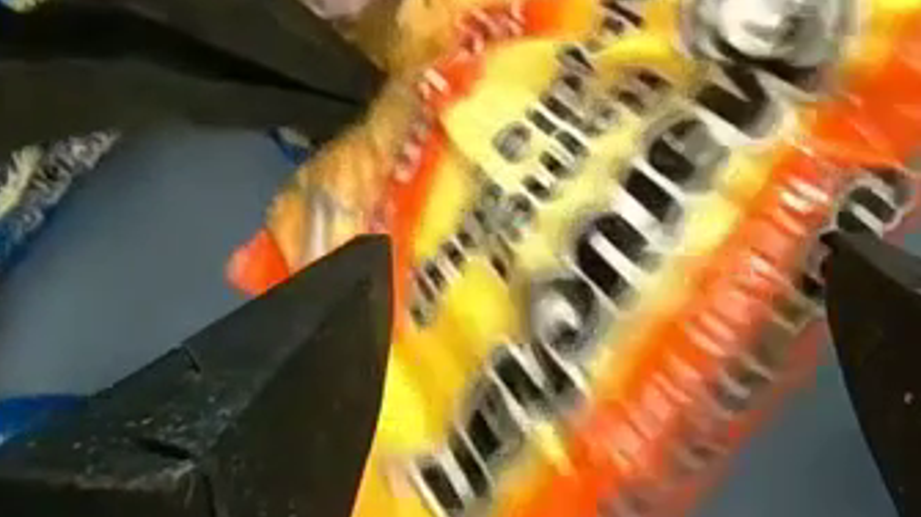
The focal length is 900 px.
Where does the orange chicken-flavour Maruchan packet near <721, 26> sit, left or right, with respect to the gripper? right
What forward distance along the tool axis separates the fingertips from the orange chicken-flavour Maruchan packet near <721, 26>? 1.3 in
